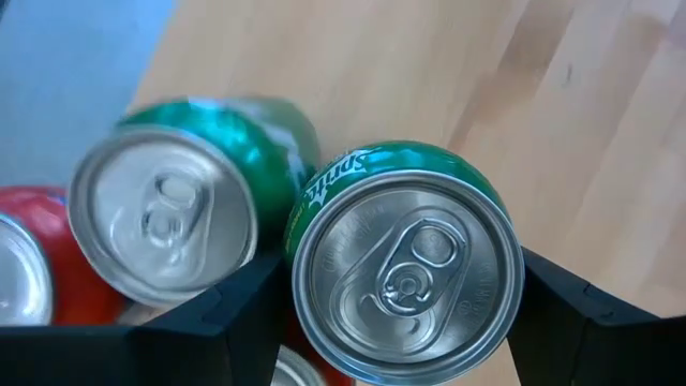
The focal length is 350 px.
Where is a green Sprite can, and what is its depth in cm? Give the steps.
Position in the image: (403, 250)
Endpoints: (293, 282), (518, 244)
Apparent size = √((518 − 293)² + (282 − 244)²) = 228 px
True size ≈ 5.4 cm
Distance from the camera = focal length × true size / apparent size = 350 × 5.4 / 228 = 8.3 cm
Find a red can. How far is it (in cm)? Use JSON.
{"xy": [58, 290], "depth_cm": 10.6}
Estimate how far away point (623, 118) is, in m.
0.360
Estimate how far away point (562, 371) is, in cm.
6.3
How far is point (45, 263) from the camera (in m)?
0.104
